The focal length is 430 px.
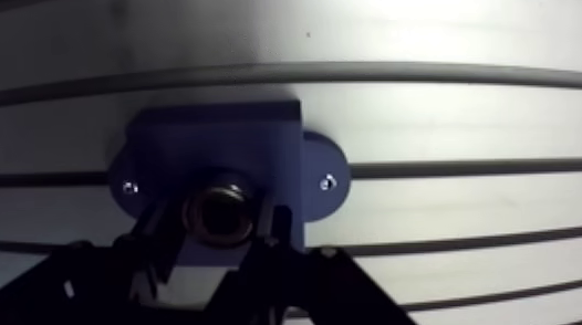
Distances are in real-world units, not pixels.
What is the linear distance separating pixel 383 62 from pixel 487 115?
5.9cm

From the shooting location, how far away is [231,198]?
170 millimetres

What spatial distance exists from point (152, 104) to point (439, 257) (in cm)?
17.7

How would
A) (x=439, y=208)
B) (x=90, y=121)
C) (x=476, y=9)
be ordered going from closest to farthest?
(x=476, y=9), (x=90, y=121), (x=439, y=208)

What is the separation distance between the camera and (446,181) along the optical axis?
208 millimetres

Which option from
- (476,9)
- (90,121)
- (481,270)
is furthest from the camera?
(481,270)

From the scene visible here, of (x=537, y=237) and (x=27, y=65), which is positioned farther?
(x=537, y=237)

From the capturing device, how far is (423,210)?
216mm

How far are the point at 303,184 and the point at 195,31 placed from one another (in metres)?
0.081

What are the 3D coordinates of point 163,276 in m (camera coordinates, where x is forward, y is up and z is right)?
(0.145, -0.041, -0.046)

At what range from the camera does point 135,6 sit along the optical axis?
0.168 metres

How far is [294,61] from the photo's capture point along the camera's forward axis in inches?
7.10

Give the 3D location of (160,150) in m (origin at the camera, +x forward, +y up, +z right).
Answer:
(0.174, 0.005, -0.055)

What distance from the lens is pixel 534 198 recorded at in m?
0.213

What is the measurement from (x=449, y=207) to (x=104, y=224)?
190 millimetres

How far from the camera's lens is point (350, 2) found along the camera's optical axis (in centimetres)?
16.8

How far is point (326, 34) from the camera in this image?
0.574 feet

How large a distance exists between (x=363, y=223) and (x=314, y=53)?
0.093 m

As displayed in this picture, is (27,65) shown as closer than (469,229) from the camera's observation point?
Yes

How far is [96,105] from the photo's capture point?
18.9cm

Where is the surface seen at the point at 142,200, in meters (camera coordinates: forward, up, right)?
(0.201, -0.019, -0.074)

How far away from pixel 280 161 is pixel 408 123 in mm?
65

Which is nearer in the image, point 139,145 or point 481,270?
point 139,145
